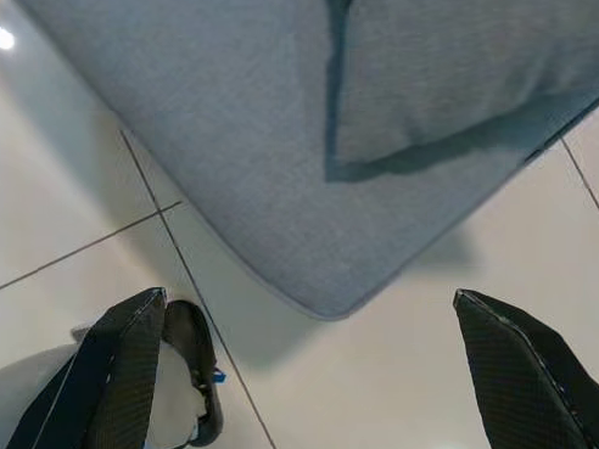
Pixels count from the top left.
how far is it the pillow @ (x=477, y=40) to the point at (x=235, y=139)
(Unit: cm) ~14.0 cm
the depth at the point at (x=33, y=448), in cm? ~6.5 cm
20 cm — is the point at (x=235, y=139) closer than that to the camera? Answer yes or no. no
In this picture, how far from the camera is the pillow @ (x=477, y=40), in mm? ~259 mm
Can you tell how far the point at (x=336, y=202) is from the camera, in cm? ~29.7 cm
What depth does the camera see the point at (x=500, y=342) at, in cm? ~9.6 cm
